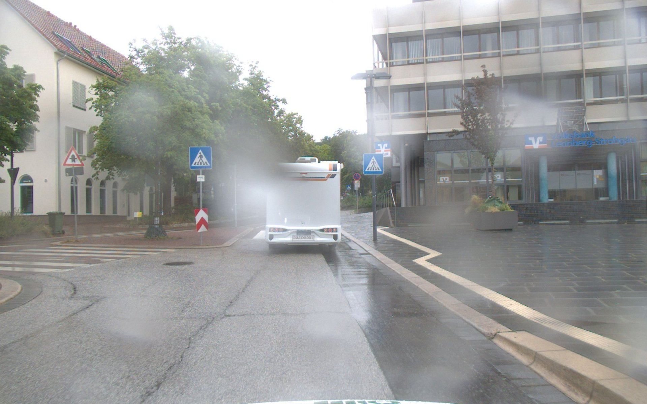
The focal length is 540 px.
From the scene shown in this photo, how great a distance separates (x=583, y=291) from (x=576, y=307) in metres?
1.23

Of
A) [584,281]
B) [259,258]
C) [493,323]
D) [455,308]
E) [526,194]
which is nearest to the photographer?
[493,323]

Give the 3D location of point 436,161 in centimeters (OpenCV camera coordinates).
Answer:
(656, -217, 3313)

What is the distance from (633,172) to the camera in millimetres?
30880

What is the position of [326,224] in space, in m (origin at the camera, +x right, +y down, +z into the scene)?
(-0.06, 0.73, 15.91)

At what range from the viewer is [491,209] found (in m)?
22.2

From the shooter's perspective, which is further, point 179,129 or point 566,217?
point 566,217

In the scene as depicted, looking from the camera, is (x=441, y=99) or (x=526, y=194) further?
(x=441, y=99)

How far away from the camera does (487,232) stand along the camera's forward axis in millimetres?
22076

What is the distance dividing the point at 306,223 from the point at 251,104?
2787cm

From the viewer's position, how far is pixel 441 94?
41.3 metres

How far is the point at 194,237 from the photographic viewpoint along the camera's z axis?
72.9 feet

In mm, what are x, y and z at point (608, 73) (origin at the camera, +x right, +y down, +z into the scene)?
(18704, -7991, 36392)

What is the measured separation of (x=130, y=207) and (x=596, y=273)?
1541 inches

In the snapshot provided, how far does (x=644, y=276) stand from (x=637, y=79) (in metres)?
34.5

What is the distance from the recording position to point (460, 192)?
107 ft

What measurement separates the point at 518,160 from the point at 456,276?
23518mm

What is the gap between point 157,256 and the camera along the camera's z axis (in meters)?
15.3

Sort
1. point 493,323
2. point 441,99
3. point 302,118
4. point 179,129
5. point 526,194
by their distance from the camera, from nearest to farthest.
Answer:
point 493,323
point 179,129
point 526,194
point 441,99
point 302,118

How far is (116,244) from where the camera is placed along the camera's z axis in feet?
63.8

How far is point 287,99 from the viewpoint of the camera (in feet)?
141

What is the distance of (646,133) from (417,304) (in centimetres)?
2814

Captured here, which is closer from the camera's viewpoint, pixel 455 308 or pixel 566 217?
pixel 455 308
